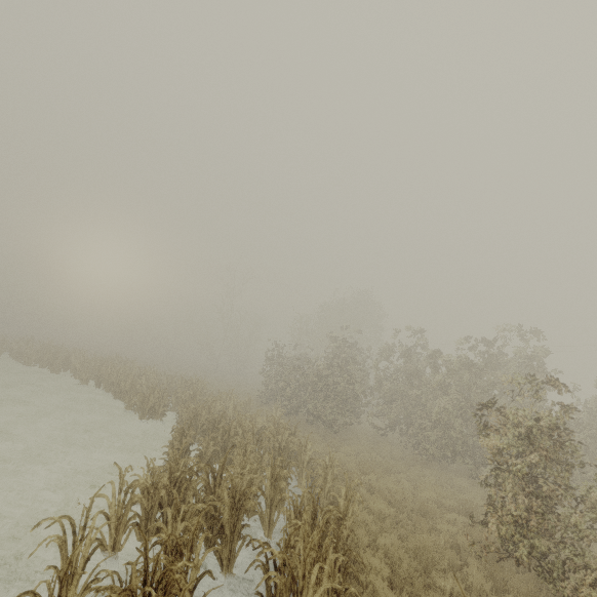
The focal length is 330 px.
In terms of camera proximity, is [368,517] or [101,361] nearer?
[368,517]

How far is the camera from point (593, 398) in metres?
14.5

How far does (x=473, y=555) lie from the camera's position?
7.54 metres

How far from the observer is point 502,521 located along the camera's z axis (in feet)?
22.0

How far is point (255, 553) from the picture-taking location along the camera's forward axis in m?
6.94

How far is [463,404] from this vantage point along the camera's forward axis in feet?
45.5

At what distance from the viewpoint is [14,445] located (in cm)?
1138

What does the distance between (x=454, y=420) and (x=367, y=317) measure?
25478 mm

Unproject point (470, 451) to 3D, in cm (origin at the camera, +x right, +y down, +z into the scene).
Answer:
(755, 678, 1403)

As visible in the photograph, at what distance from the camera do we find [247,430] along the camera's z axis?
11345 millimetres

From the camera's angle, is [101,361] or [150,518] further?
[101,361]

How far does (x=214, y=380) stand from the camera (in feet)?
110

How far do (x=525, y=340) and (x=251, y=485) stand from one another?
14525 mm

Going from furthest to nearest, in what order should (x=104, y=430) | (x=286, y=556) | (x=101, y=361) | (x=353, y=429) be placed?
(x=101, y=361), (x=353, y=429), (x=104, y=430), (x=286, y=556)

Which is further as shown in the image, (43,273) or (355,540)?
(43,273)

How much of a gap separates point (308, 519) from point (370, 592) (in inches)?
63.0

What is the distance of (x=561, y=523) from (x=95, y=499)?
36.0 ft

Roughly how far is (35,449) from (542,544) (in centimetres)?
1475

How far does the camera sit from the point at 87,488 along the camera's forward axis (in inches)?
365

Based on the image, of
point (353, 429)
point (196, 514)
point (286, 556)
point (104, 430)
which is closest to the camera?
point (286, 556)

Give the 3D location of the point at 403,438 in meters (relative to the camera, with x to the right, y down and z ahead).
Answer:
(6.58, 8.81, 20.05)
